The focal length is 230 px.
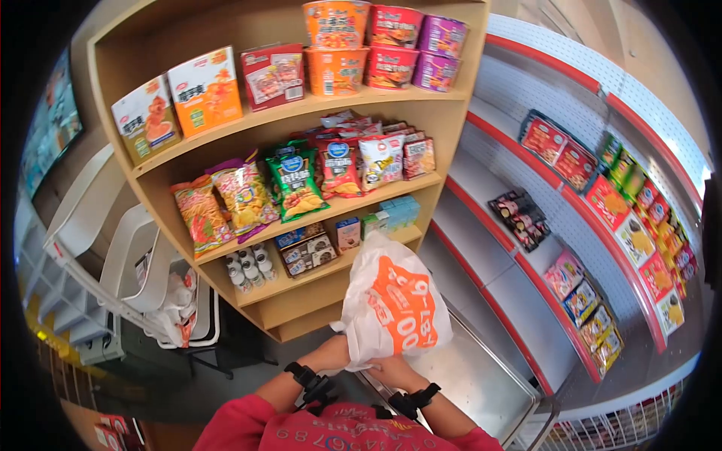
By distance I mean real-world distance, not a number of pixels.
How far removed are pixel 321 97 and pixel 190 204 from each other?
0.41 meters

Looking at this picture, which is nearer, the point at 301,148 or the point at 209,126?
the point at 209,126

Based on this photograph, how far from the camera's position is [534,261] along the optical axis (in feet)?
2.29

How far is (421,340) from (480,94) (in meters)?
1.10

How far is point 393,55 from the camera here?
38.4cm

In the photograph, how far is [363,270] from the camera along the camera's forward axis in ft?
1.72

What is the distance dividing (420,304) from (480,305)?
44.42 inches

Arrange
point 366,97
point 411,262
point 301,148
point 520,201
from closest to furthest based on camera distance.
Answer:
point 366,97
point 411,262
point 301,148
point 520,201

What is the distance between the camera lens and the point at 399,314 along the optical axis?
0.42 metres

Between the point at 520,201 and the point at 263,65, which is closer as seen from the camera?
the point at 263,65

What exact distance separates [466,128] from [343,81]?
36.94 inches

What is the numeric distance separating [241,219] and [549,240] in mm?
1124

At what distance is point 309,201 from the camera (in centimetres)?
58.9

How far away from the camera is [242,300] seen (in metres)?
0.76

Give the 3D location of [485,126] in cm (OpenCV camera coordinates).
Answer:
(40.7, -36.5, 67.0)

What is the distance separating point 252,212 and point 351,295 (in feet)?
1.04

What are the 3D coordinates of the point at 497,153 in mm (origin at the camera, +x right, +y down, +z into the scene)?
(652, -394, 989)

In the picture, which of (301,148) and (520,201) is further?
(520,201)

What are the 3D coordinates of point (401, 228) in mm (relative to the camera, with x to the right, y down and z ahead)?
(145, -14, 1019)

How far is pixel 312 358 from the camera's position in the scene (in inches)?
14.64

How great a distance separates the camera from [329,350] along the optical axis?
0.39 m

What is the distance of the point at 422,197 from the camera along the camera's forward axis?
2.986 feet

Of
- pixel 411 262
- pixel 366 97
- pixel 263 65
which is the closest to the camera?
pixel 263 65
